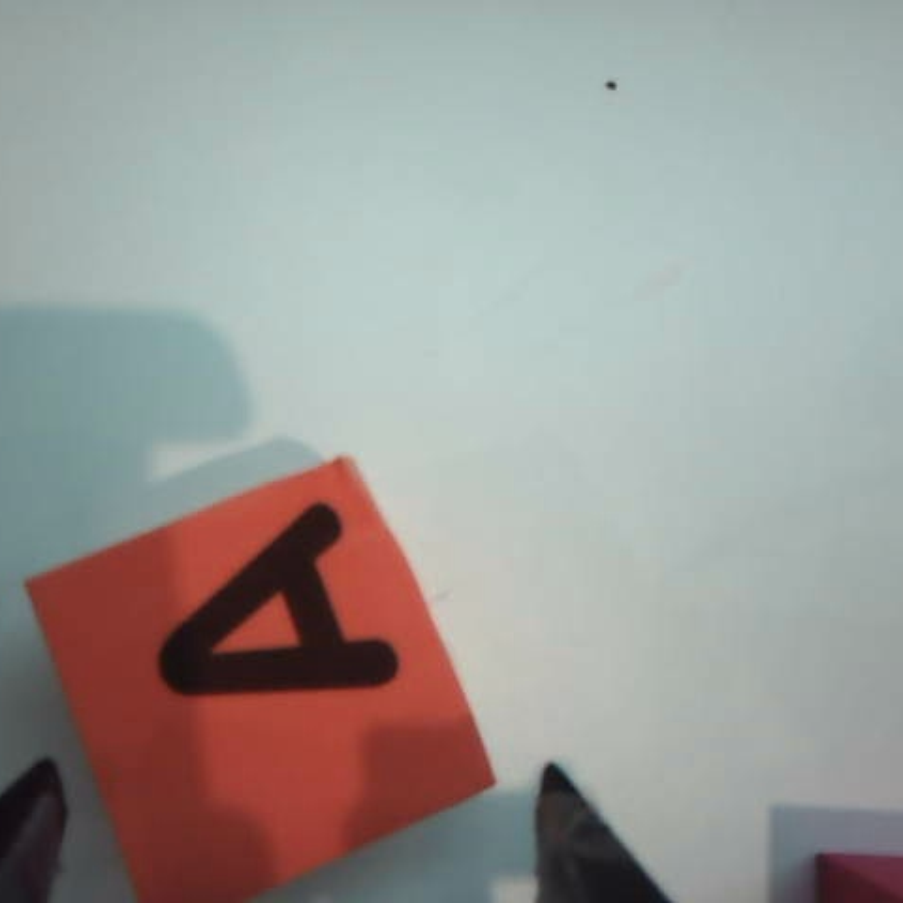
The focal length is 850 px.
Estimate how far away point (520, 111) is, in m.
0.182
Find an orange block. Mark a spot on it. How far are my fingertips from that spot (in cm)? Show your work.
Where the fingertips would meet: at (295, 796), depth: about 9.5 cm
Orange block: at (269, 704), depth: about 11.3 cm
Forward = object depth - fingertip depth = 11.3 - 9.5 = 1.8 cm
Right of the fingertips: about -0.5 cm
Down from the fingertips: about -0.5 cm
Total distance = sqrt(forward^2 + right^2 + down^2) = sqrt(1.8^2 + (-0.5)^2 + (-0.5)^2) = 1.9 cm
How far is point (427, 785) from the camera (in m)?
0.112
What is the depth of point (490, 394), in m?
0.173
